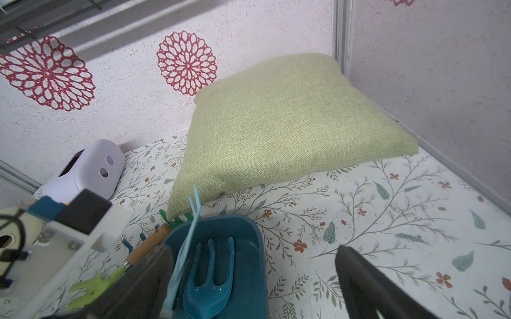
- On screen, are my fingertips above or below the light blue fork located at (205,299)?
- above
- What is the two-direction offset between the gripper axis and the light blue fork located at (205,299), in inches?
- 2.7 inches left, then 7.3 inches down
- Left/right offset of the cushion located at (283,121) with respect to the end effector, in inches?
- 1.8 inches right
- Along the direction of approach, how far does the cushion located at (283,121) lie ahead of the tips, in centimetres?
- ~22.8 centimetres
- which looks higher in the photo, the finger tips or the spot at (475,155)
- the spot at (475,155)
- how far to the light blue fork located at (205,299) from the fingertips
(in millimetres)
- ~210 millimetres
